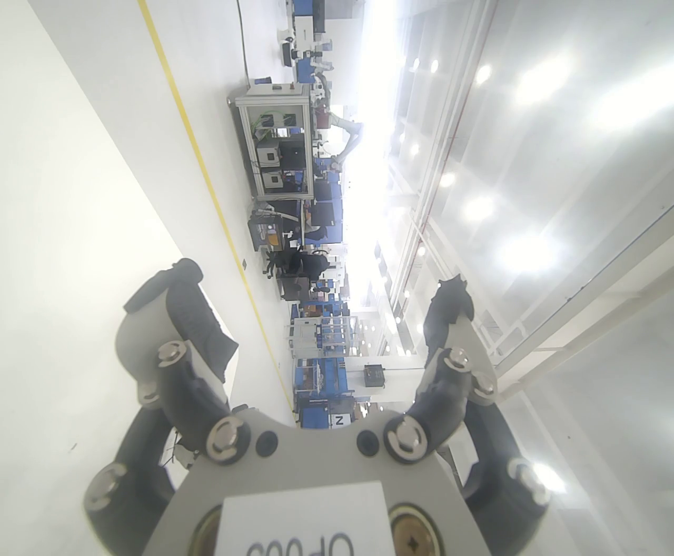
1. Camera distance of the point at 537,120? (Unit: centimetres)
Approximately 454.3 cm.
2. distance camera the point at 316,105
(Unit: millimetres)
Approximately 3172 mm.
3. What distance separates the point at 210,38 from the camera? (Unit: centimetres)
Approximately 222.2 cm.
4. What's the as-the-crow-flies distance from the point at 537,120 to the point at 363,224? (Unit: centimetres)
Approximately 429.1 cm.
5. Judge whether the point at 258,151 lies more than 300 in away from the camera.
No.
